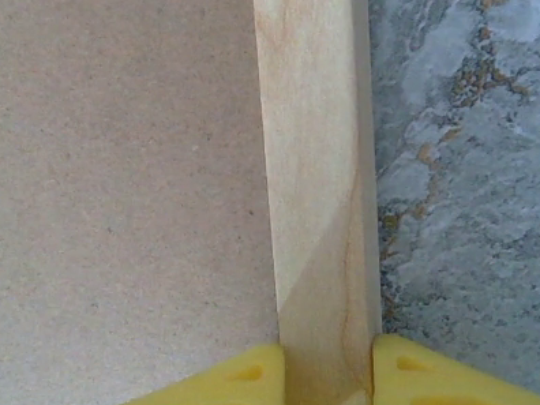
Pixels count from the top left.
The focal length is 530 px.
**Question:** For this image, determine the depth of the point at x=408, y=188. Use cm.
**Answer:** 9.2 cm

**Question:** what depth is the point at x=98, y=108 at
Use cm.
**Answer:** 10.8 cm

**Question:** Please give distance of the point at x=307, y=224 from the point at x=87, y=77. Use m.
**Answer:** 0.055 m

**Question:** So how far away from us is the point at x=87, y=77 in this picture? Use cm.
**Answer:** 10.7 cm

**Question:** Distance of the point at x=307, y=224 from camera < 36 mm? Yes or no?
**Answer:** No

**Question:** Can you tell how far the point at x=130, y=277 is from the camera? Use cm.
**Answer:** 11.6 cm

